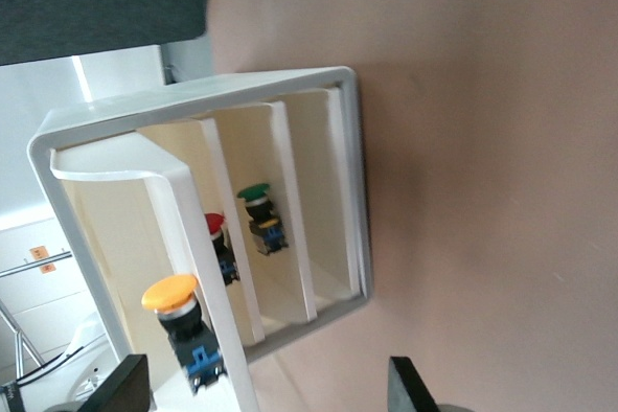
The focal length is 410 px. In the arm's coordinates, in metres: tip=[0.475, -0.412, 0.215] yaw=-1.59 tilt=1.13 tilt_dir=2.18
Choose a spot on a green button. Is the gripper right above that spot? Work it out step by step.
Green button: pixel (260, 216)
Spot straight below the gripper: (578, 212)
Offset right in the picture: about -0.254 m
Offset up in the picture: about -0.121 m
Picture right, in the arm's axes = (cos(yaw), sin(yaw)) = (cos(-1.59), sin(-1.59)) = (-0.019, -1.000)
Picture up, in the arm's axes = (-sin(yaw), cos(yaw)) = (1.000, -0.019)
Move = offset right * picture right + offset up * picture up = -0.254 * (-0.019, -1.000) + (-0.121) * (1.000, -0.019) = (-0.116, 0.256) m
New position = tip + move = (0.475, -0.412) + (-0.116, 0.256) = (0.359, -0.156) m
Length of the move = sqrt((-0.116)^2 + 0.256^2) = 0.281 m
Lined up (within 0.02 m)? 0.281 >= 0.02, so no
